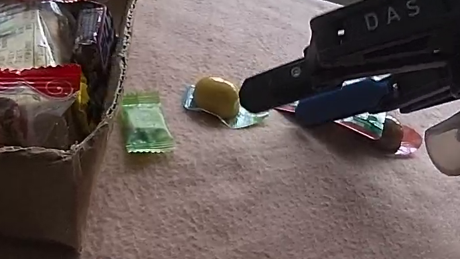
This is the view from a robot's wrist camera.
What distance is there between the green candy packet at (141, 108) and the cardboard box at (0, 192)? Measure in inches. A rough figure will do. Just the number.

4

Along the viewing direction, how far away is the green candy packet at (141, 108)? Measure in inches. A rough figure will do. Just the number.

9

